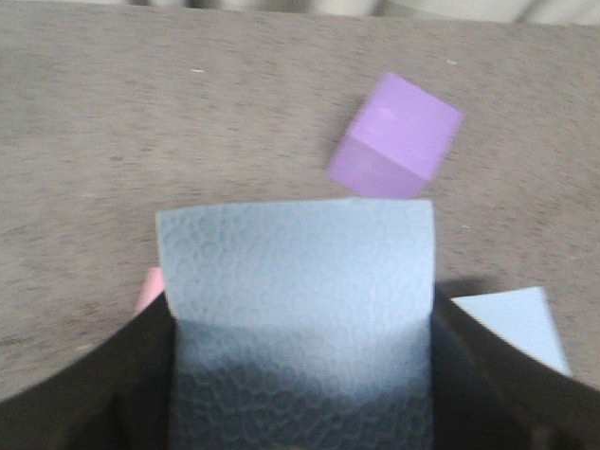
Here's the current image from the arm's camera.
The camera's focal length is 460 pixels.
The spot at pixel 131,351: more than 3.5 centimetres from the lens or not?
yep
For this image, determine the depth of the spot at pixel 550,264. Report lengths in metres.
0.352 metres
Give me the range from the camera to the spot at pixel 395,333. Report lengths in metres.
0.096 metres
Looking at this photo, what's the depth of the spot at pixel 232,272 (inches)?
3.7 inches
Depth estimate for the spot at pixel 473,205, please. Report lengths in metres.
0.358 metres
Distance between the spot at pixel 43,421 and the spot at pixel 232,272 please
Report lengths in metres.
0.041 metres
